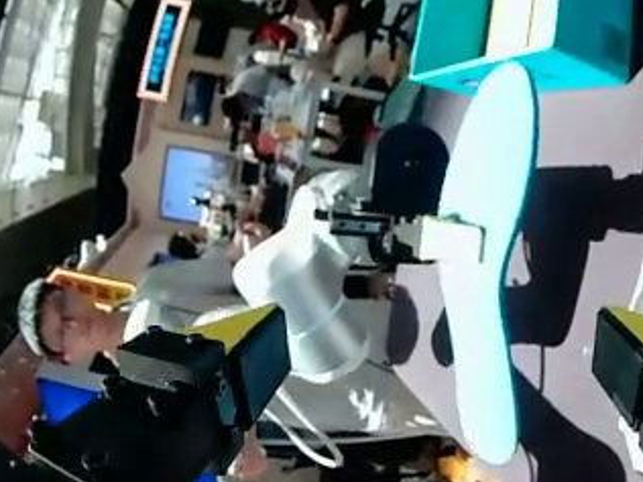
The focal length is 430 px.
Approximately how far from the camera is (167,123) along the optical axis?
667.2 cm

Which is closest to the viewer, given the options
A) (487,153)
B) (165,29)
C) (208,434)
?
(208,434)

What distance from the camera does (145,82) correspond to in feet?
21.422

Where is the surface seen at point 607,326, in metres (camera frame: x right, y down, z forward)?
(0.072, 0.026, 0.093)

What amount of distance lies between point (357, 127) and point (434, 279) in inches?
89.71

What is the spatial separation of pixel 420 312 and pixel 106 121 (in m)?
7.029

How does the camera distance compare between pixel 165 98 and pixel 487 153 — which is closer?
pixel 487 153

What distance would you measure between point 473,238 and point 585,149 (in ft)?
1.187

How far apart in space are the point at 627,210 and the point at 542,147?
0.190m

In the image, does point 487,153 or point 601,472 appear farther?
point 601,472

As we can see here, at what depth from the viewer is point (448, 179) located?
28.3 cm

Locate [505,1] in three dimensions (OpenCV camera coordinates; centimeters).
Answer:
(31.7, -43.1, 63.0)

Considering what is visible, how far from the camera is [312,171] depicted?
267.8 cm

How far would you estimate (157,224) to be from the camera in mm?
7125

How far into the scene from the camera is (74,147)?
19.678 feet

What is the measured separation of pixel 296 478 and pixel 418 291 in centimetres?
172.0

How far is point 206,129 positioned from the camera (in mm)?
6752

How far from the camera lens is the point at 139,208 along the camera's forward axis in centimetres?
700.5

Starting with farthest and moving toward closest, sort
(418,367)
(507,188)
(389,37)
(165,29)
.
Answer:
(165,29) → (389,37) → (418,367) → (507,188)

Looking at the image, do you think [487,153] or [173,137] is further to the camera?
[173,137]

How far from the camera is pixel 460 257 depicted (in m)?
0.239

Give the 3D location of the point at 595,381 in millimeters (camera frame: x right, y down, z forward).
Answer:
(320, 193, 437)

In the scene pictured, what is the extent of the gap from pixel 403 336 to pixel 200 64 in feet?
21.574
